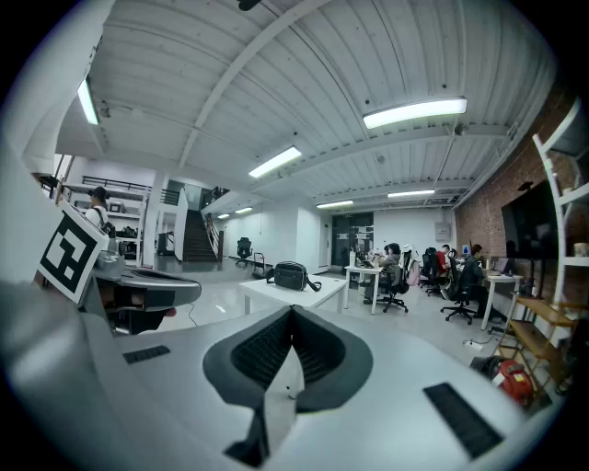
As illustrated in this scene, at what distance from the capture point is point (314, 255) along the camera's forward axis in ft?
16.38

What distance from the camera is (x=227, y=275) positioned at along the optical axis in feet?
12.08

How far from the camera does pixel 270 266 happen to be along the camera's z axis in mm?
4875

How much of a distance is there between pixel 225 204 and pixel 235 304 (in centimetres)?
437.9

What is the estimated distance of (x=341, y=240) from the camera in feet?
18.34

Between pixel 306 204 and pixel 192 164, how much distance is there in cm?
354.1

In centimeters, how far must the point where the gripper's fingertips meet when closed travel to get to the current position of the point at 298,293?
82.9

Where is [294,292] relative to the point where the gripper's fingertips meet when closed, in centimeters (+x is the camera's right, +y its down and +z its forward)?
(0.6, 30.9, 78.5)

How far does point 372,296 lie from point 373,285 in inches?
9.74

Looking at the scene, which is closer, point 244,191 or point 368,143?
point 368,143

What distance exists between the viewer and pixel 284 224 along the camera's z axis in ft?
15.19

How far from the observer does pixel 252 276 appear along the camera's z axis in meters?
4.17

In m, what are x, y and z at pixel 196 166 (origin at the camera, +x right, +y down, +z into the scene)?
(-2.409, -1.802, 2.770)

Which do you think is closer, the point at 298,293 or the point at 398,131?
the point at 298,293

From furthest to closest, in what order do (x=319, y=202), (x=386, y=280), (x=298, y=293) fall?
(x=319, y=202), (x=386, y=280), (x=298, y=293)

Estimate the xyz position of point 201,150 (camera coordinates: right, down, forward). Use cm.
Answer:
(-189.8, -181.0, 222.7)

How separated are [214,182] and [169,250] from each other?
188.35 inches

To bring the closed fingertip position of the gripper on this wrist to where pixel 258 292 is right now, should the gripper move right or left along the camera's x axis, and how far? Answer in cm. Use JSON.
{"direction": "left", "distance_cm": 23.4}

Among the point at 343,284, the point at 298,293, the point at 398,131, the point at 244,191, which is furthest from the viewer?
the point at 244,191

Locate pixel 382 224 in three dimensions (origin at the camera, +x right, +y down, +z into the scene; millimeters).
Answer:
(3150, -504, 4458)

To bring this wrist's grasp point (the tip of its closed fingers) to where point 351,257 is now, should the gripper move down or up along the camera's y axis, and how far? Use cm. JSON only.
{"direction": "down", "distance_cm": 26.5}

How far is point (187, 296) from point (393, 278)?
2.73 meters

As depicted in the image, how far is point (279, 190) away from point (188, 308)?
13.056 feet

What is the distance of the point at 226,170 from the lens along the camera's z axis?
3.11 metres

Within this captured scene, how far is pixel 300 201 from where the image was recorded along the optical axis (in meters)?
4.44

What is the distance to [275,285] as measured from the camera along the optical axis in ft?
3.43

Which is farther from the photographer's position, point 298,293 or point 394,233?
point 394,233
